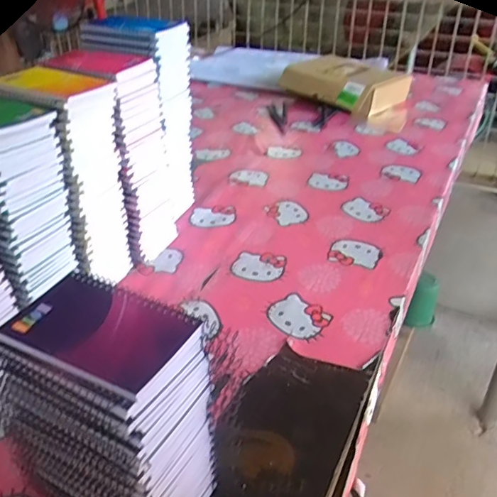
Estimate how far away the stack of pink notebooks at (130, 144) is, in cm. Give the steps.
Edges: (67, 51), (159, 253)
Actual size ≈ 32.1 cm
Size in the image = √((159 − 67)² + (253 − 51)²) = 222 px
Focal length ≈ 520 px
Depth = focal length × actual size / size in the image = 520 × 32.1 / 222 = 75.2 cm
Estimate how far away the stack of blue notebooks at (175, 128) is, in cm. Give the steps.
Edges: (172, 20), (175, 219)
Actual size ≈ 31.1 cm
Size in the image = √((175 − 172)² + (219 − 20)²) = 199 px
Depth = focal length × actual size / size in the image = 520 × 31.1 / 199 = 81.3 cm
